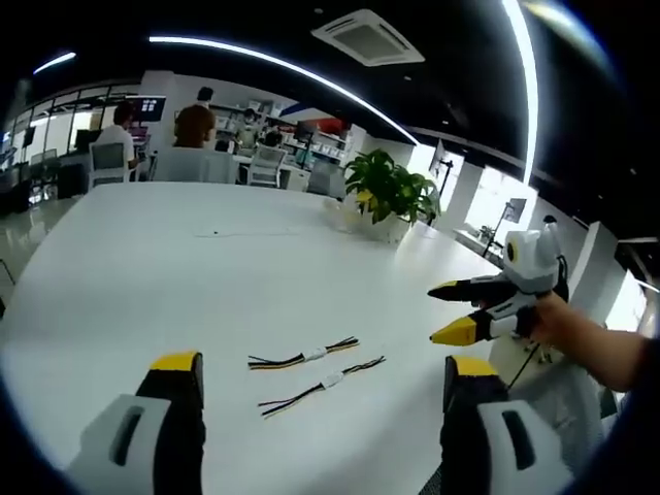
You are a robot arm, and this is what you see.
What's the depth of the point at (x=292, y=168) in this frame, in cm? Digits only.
316.6
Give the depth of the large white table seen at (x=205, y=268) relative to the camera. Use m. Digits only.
0.346
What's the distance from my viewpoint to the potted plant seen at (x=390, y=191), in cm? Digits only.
71.5
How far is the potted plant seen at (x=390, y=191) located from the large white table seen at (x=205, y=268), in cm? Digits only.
62.5
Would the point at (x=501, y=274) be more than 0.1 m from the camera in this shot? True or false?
True
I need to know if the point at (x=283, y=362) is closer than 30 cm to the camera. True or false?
True
